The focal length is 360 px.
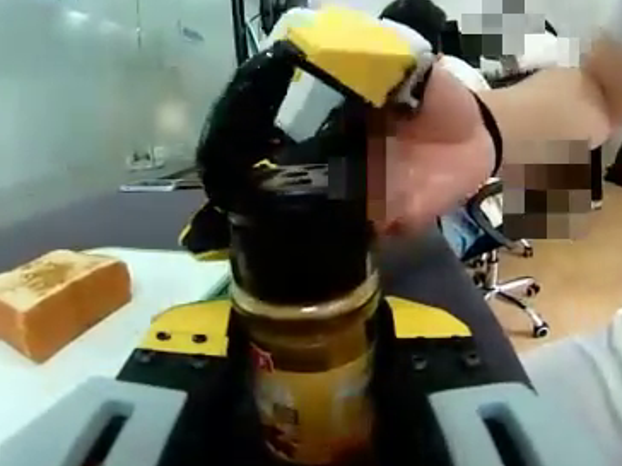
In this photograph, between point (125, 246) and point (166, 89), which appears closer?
point (125, 246)

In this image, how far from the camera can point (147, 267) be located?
30.9 centimetres

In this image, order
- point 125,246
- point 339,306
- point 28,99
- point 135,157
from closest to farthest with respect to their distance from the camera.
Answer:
point 339,306
point 125,246
point 28,99
point 135,157

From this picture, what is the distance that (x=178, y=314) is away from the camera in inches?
4.02

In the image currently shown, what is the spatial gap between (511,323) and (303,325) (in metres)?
1.456

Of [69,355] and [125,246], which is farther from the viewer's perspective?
[125,246]

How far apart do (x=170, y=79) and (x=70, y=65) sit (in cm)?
52.1

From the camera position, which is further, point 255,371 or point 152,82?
point 152,82

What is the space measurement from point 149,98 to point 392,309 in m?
1.174

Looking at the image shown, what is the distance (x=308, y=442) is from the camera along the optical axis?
96 mm

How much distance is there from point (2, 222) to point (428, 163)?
745 millimetres

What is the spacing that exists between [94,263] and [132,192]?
606 mm

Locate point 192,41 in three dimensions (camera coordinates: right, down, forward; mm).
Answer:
(-511, -794, 1311)

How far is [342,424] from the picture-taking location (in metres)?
0.095

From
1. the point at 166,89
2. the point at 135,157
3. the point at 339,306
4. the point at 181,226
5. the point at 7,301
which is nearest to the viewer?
the point at 339,306

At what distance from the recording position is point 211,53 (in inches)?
59.40

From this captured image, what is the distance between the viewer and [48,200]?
2.129 ft

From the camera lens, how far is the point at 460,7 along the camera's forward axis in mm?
2660

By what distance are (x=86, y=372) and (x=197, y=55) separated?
1.517m

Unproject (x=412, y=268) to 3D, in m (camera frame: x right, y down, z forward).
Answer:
(0.076, 0.029, 0.265)

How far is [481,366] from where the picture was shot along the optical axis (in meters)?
0.078

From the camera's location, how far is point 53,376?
0.151 meters

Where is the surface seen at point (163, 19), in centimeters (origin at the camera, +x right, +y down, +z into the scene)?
(-54.9, -75.5, 106.4)
